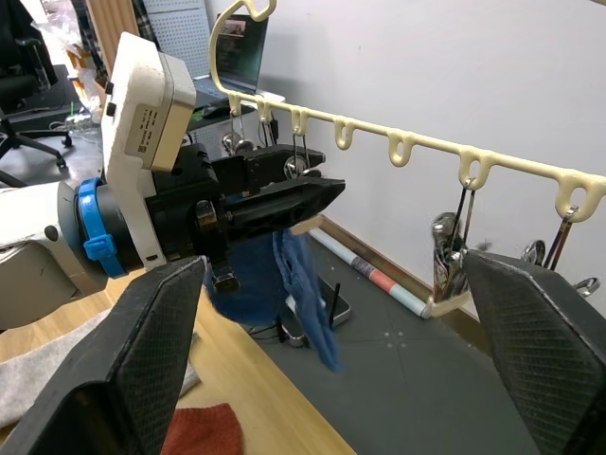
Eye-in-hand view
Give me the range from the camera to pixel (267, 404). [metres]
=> 0.33 m.
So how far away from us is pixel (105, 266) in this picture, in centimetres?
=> 18 cm.
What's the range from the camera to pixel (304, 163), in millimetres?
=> 234 mm.
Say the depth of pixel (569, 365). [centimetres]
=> 6 cm.
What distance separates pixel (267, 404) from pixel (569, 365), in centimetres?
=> 31 cm.
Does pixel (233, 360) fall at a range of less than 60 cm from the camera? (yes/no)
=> Yes.
